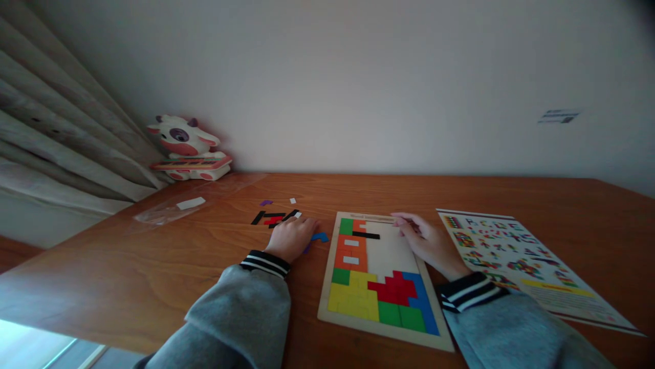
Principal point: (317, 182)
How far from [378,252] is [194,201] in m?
0.574

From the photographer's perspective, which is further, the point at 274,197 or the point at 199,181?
the point at 199,181

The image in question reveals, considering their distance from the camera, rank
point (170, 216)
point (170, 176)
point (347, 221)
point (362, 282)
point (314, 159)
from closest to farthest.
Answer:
point (362, 282) → point (347, 221) → point (170, 216) → point (170, 176) → point (314, 159)

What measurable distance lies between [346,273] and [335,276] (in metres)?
0.021

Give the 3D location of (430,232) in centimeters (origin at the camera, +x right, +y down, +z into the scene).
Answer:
(20.6, 12.0, 28.7)

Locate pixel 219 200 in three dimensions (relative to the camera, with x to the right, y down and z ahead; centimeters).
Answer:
(-32.1, 8.0, 52.0)

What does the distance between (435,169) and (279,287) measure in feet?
4.248

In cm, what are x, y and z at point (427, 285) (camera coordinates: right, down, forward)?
(18.3, 22.6, 26.2)

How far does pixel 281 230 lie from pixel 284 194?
231 mm

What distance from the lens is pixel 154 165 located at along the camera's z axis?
2.003 ft

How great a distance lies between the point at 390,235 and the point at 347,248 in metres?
0.108

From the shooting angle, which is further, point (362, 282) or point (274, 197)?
point (274, 197)

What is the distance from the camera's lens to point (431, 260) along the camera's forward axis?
26.7cm

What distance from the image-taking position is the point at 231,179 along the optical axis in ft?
2.147

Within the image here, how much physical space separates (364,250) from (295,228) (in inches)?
6.18

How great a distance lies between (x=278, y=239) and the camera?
0.295 meters

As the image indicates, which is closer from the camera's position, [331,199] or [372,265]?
[372,265]

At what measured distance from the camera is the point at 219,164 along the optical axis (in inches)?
24.22

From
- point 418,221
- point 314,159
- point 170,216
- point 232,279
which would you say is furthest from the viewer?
point 314,159

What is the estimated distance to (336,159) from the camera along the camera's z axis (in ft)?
3.187

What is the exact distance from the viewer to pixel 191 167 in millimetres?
596

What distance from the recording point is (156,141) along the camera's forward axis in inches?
24.92

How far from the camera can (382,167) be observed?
1.066 m
